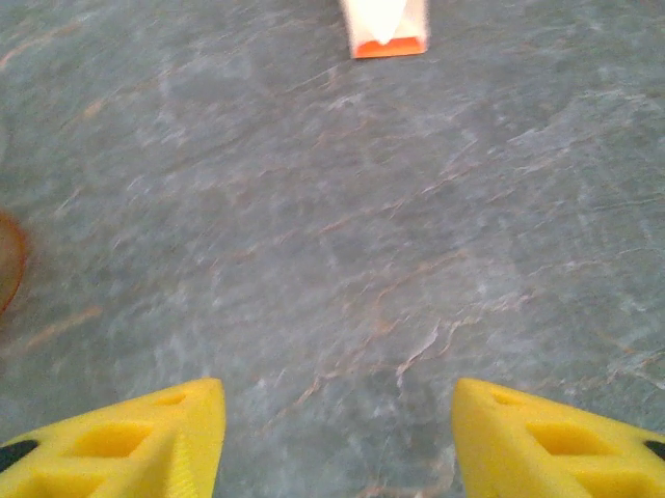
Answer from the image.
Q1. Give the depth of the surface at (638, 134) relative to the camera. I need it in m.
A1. ~0.262 meters

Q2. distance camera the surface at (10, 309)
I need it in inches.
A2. ~10.9 inches

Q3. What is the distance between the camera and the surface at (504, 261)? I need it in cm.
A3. ~24.6 centimeters

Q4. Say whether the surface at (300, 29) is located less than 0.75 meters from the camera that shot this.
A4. yes

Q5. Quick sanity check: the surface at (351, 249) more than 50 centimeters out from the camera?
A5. no

